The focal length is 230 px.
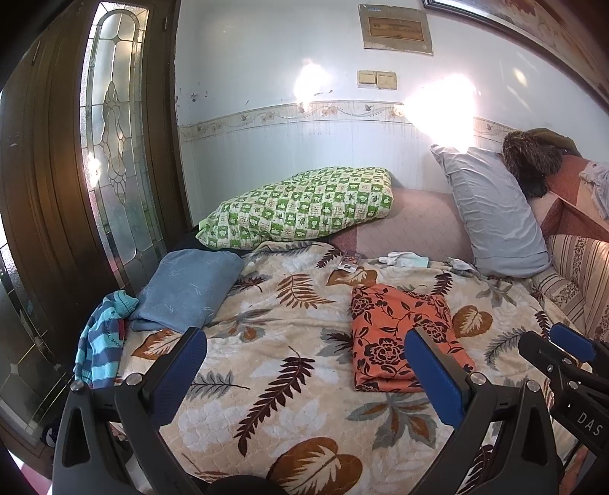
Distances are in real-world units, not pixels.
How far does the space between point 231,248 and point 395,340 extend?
56.8cm

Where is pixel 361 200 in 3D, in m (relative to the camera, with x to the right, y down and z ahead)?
(0.182, -0.198, 0.709)

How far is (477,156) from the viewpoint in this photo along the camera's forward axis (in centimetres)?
68.7

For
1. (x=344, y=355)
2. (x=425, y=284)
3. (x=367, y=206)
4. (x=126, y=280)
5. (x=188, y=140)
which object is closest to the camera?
(x=344, y=355)

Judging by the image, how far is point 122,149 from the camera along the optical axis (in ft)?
2.356

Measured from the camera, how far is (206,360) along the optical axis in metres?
0.418

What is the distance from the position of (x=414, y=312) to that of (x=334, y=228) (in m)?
0.388

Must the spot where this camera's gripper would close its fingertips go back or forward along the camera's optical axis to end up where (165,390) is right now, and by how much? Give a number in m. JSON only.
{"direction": "back", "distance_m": 0.063}

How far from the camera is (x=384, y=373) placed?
33.4cm

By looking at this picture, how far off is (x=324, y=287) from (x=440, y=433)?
1.563 ft

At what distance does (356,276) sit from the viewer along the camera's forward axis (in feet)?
2.282

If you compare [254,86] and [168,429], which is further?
[254,86]

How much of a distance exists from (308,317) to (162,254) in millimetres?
962

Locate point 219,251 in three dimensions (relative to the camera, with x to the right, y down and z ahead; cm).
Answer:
(-27.2, -3.4, 72.0)

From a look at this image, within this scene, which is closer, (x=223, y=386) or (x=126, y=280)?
(x=223, y=386)

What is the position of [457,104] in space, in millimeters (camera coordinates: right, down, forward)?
(690, -710, 694)

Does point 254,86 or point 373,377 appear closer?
point 373,377

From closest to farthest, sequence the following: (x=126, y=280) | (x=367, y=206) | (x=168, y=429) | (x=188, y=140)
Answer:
(x=168, y=429), (x=367, y=206), (x=126, y=280), (x=188, y=140)

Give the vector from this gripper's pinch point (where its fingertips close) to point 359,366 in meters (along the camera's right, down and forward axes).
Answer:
(0.097, 0.148, 0.242)

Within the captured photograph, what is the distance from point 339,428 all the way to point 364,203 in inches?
24.51

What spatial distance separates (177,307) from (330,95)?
102.1cm

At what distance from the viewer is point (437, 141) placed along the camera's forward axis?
81.6cm

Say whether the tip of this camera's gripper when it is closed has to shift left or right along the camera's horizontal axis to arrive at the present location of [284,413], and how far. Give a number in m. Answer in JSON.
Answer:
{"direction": "left", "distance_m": 0.032}

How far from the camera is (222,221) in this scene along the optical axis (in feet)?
2.417

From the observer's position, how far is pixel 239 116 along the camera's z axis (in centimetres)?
98.9

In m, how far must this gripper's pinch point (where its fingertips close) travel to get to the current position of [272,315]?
0.438

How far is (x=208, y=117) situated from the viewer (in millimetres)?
1021
